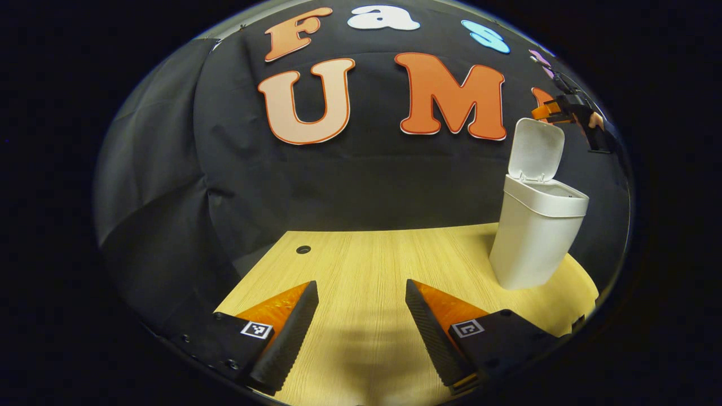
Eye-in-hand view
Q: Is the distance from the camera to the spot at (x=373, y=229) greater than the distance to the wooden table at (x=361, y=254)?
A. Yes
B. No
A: A
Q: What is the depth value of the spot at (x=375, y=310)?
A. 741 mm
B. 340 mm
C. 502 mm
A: B
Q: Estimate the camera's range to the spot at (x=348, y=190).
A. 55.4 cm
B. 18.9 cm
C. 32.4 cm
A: A
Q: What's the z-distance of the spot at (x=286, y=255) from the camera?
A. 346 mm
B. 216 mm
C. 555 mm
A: C
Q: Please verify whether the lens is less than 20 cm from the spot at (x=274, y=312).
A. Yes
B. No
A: A
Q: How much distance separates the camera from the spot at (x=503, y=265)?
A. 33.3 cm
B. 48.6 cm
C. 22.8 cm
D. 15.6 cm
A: A
